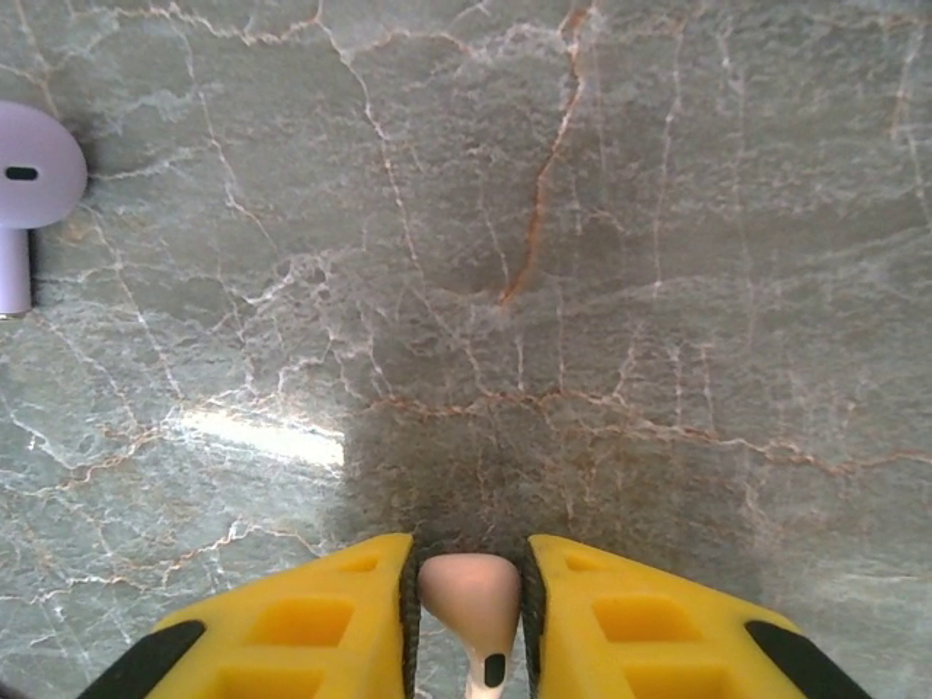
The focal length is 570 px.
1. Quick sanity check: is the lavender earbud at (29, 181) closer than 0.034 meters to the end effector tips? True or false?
False.
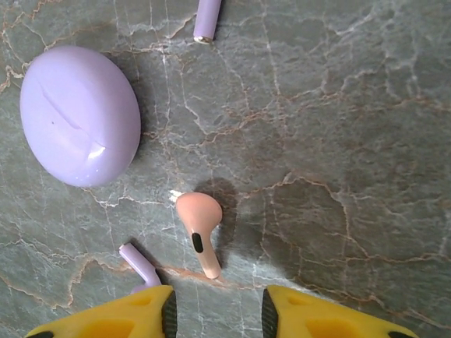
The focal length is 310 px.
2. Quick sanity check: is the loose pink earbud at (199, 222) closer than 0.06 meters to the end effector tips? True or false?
True.
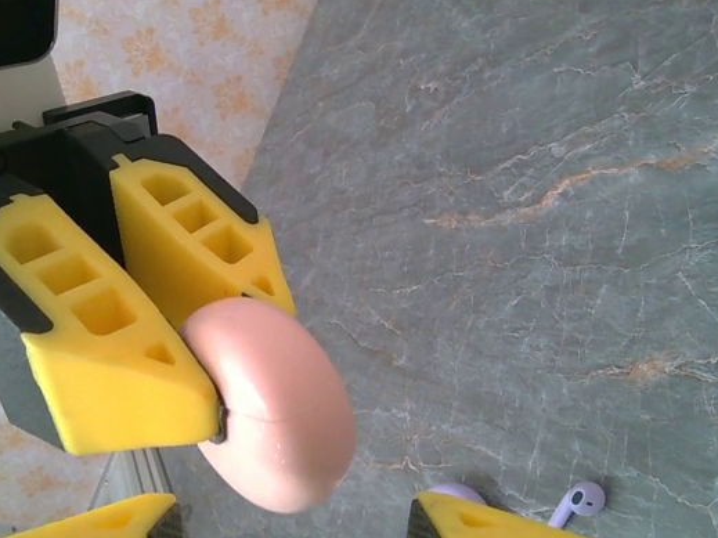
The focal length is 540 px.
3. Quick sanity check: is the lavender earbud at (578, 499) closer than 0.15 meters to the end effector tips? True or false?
False.
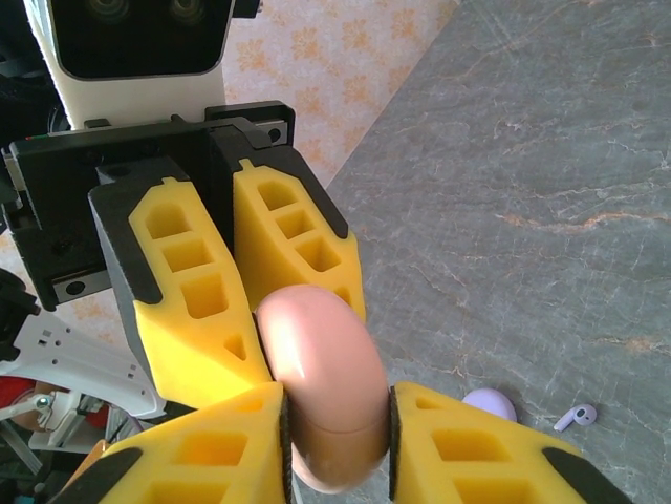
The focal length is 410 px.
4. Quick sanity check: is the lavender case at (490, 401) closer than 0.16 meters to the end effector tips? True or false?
False.
